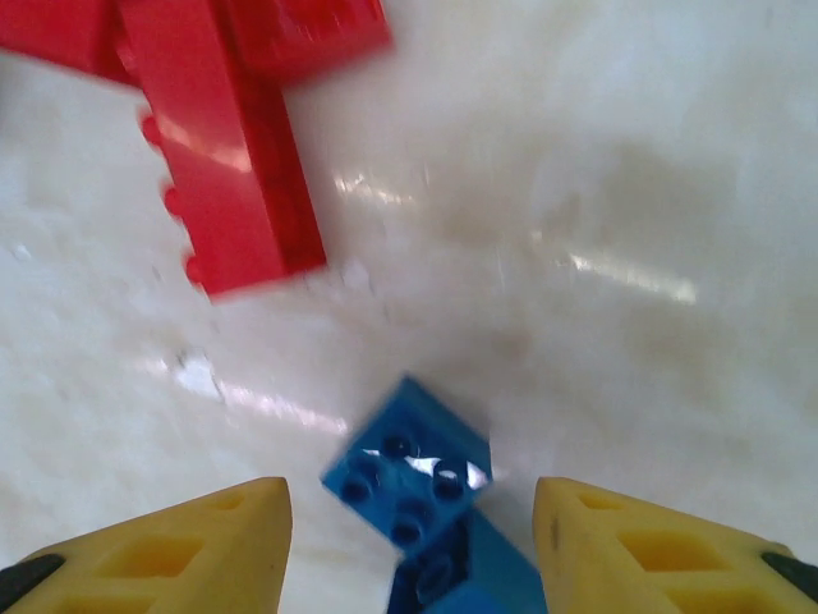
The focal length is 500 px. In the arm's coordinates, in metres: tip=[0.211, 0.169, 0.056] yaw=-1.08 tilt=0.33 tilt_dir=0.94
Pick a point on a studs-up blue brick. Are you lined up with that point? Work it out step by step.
Studs-up blue brick: at (416, 467)
Going straight down, the gripper lands at: (429, 437)
Error right in the picture ≈ -0.003 m
Error up in the picture ≈ -0.008 m
Picture right, in the arm's axes = (cos(yaw), sin(yaw)) = (cos(-1.08), sin(-1.08)) = (0.471, -0.882)
Picture up, in the arm's axes = (-sin(yaw), cos(yaw)) = (0.882, 0.471)
Move = error right × picture right + error up × picture up = -0.003 × (0.471, -0.882) + (-0.008) × (0.882, 0.471) = (-0.008, -0.001) m
Target = tip + move = (0.211, 0.169) + (-0.008, -0.001) = (0.203, 0.168) m
Length of the move = √((-0.008)² + (-0.001)²) = 0.008 m
Lined up (within 0.02 m)? 0.008 < 0.02, so yes
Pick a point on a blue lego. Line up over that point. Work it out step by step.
Blue lego: at (473, 572)
Going straight down, the gripper lands at: (429, 437)
Error right in the picture ≈ 0.011 m
Error up in the picture ≈ -0.030 m
Picture right, in the arm's axes = (cos(yaw), sin(yaw)) = (cos(-1.08), sin(-1.08)) = (0.471, -0.882)
Picture up, in the arm's axes = (-sin(yaw), cos(yaw)) = (0.882, 0.471)
Move = error right × picture right + error up × picture up = 0.011 × (0.471, -0.882) + (-0.030) × (0.882, 0.471) = (-0.021, -0.024) m
Target = tip + move = (0.211, 0.169) + (-0.021, -0.024) = (0.190, 0.145) m
Length of the move = √((-0.021)² + (-0.024)²) = 0.032 m
Lined up to begin with (within 0.02 m)? 0.032 ≥ 0.02, so no
